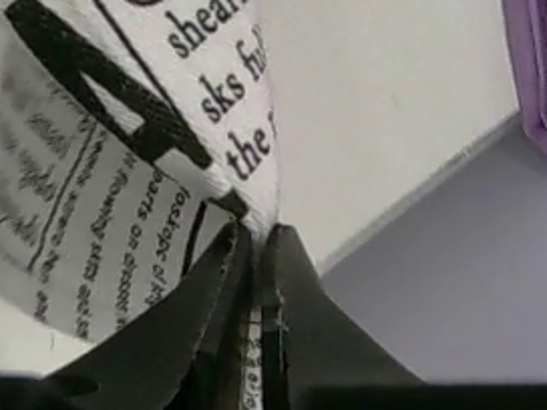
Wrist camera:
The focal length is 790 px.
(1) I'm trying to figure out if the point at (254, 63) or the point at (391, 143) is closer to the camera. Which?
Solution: the point at (254, 63)
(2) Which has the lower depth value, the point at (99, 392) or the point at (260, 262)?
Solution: the point at (99, 392)
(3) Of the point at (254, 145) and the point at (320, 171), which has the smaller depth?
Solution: the point at (254, 145)
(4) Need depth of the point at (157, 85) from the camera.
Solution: 13.1 cm
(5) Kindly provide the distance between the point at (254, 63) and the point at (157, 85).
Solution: 2.2 cm
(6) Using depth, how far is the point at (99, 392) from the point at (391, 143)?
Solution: 30.4 cm
